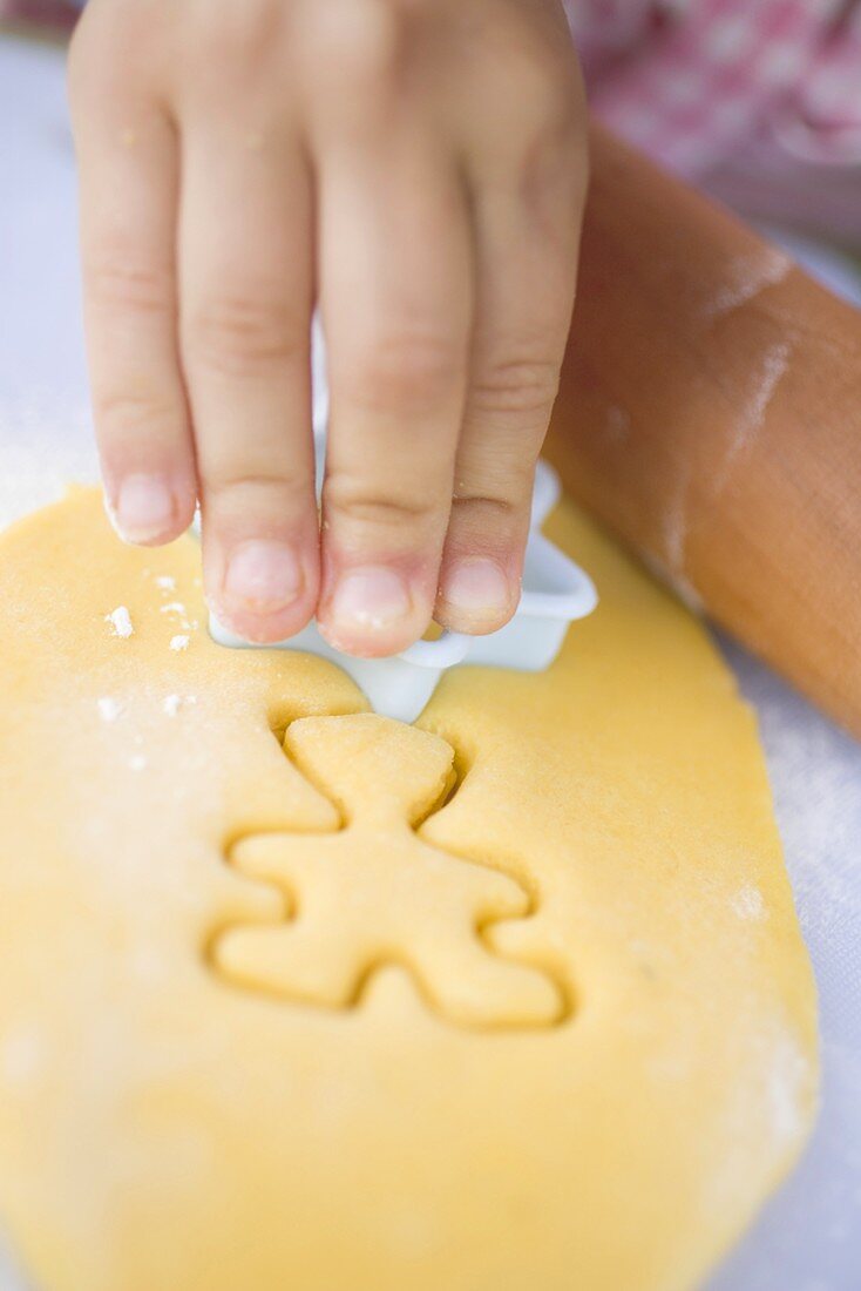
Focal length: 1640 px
**Question:** How much distance separates the camera from the white plastic cookie cutter at (449, 649), in meters?
**Answer:** 0.192 m

**Question:** How much distance separates the camera from the gingerbread man shape cut into dough at (382, 887), in meters?
**Answer:** 0.175 m

**Question:** Can you measure the white plastic cookie cutter at (449, 649) to the gingerbread man shape cut into dough at (382, 887), in meters?
**Answer:** 0.031 m

**Question:** Estimate the distance from the camera to the surface at (368, 144). [meters]
**Answer:** 0.165 m

